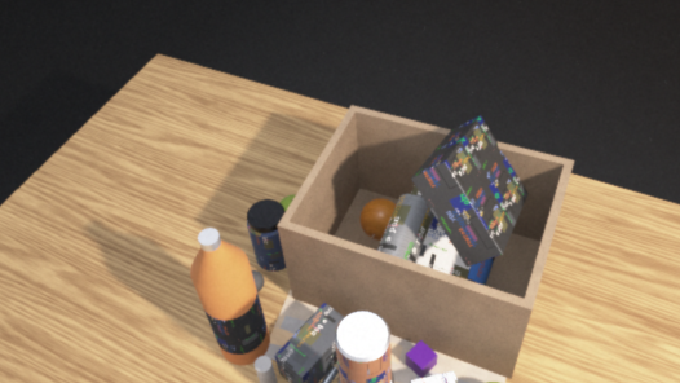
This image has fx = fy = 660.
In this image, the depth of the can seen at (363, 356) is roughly 0.76 m.
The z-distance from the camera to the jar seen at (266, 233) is 1.16 m.
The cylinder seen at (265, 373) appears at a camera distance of 1.05 m.
